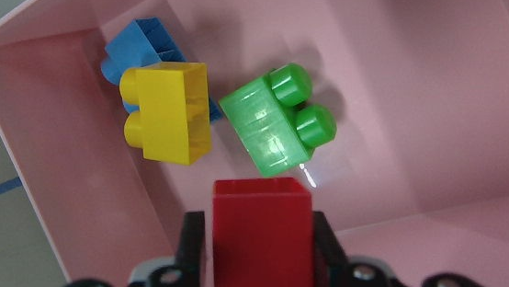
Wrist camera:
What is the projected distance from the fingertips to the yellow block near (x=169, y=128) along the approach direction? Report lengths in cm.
approximately 12.6 centimeters
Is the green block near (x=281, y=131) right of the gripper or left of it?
right
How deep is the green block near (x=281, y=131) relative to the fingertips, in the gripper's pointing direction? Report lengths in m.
approximately 0.127 meters
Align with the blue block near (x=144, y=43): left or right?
left
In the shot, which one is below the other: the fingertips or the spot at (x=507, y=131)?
the fingertips
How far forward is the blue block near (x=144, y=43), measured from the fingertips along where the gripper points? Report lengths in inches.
approximately 6.5 inches
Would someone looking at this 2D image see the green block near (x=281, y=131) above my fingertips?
yes
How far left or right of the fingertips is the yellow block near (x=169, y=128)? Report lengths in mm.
left 47 millimeters
